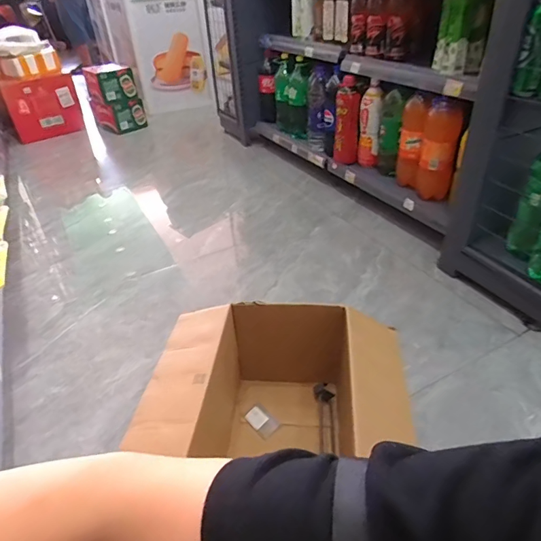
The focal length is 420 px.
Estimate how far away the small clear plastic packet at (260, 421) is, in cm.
84.8
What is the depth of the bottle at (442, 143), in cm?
133.3
